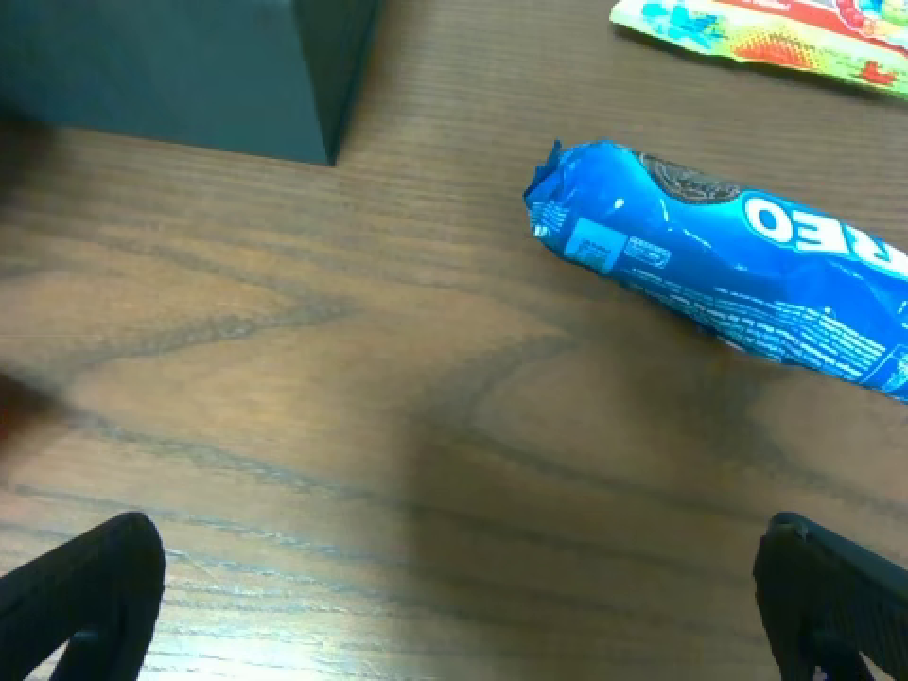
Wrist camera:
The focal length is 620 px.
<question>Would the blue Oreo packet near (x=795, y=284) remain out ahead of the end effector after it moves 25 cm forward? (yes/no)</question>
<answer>no</answer>
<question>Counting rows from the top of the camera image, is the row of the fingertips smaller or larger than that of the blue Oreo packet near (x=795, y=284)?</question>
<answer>larger</answer>
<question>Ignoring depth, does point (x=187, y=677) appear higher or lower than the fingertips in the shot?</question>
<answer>lower</answer>
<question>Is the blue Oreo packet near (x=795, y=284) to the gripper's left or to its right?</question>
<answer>right</answer>
